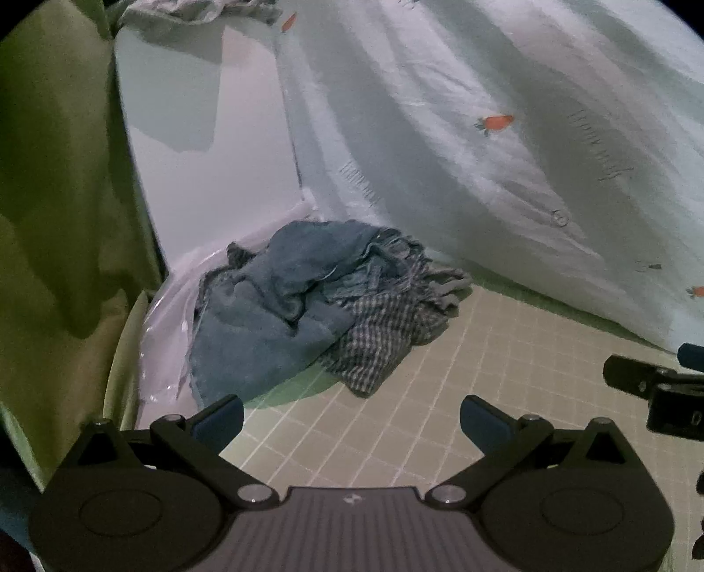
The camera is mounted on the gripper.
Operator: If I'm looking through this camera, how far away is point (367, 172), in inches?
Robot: It's 24.6 inches away.
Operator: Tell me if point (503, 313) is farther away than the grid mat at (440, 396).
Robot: yes
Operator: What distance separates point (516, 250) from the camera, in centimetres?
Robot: About 52.7 centimetres.
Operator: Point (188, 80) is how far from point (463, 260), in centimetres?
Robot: Looks like 65.2 centimetres.
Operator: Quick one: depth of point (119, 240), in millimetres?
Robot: It's 446 millimetres away.
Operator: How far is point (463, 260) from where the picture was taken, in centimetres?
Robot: It's 62.4 centimetres away.
